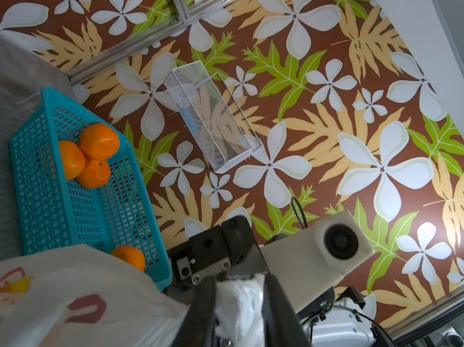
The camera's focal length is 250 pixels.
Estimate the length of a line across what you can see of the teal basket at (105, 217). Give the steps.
True size ~ 24.3 cm
Edges: (19, 215), (142, 176)
Size in the image = sqrt((142 - 19)**2 + (215 - 176)**2) = 129 px
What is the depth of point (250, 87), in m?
0.745
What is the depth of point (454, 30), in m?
0.912
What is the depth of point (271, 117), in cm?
73.1
